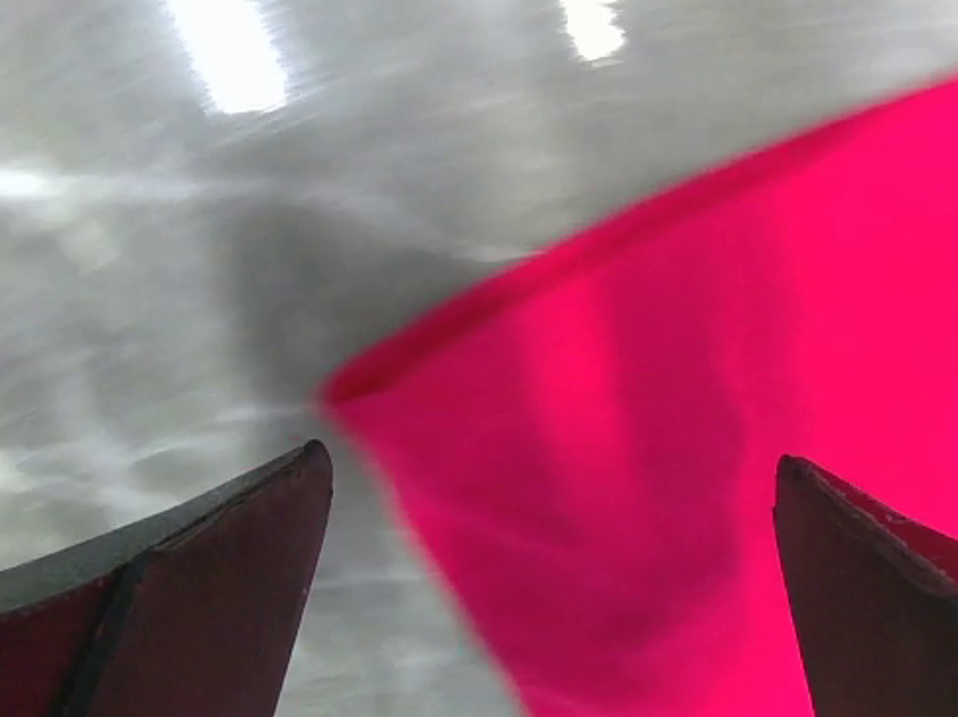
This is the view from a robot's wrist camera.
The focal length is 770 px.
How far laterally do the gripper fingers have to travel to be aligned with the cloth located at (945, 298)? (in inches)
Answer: 3.3 inches right, roughly.
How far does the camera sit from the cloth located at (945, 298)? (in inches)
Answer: Close to 6.6 inches.
